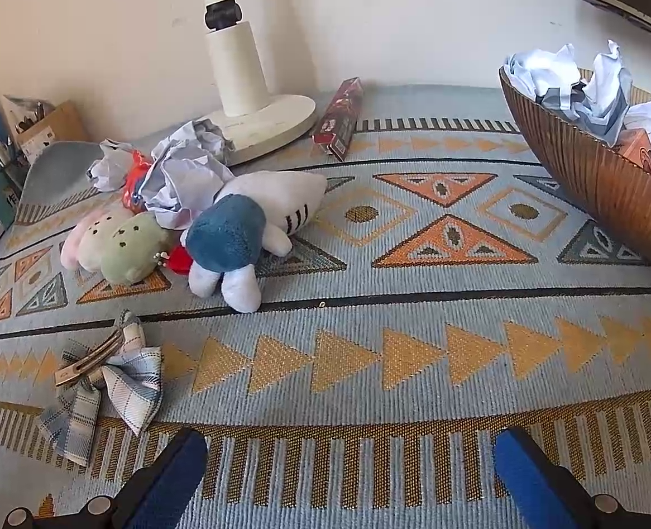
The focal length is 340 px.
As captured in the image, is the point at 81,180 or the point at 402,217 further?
the point at 81,180

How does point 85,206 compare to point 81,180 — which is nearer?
point 85,206

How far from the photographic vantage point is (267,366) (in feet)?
0.444

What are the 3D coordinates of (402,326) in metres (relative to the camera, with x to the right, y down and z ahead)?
(0.032, 0.025, 0.139)

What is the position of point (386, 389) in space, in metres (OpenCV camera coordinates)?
(0.023, 0.046, 0.120)

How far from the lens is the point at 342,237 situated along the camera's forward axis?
18.5 cm

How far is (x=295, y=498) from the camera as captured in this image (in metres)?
0.095

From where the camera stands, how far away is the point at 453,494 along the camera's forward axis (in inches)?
3.45

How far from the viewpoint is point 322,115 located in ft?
1.004

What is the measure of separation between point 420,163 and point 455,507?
21.3 cm

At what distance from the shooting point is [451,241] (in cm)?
17.1

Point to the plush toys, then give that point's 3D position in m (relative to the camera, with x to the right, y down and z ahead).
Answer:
(200, 226), at (-0.056, -0.019, 0.148)

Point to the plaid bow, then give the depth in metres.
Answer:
(108, 382), 0.130 metres

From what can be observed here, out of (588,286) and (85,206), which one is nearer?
(588,286)

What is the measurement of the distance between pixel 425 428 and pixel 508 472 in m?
0.034

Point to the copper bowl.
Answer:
[641, 215]

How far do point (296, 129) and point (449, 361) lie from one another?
22.8 cm

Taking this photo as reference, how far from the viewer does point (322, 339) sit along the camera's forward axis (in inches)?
5.52

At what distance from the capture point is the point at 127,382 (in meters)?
0.129
